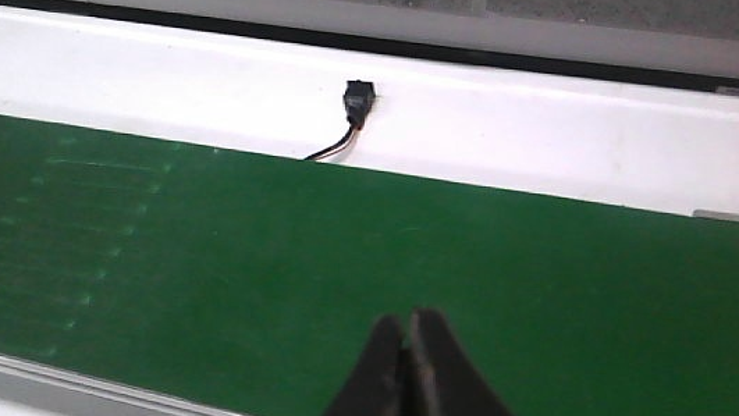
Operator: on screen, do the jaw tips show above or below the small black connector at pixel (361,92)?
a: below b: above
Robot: a
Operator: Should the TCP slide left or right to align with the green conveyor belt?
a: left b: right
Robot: b
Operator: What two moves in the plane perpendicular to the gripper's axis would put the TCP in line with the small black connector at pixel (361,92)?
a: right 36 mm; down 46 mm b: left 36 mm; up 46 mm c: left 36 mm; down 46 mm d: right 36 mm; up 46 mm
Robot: c
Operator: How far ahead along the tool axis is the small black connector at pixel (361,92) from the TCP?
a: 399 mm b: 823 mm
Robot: a
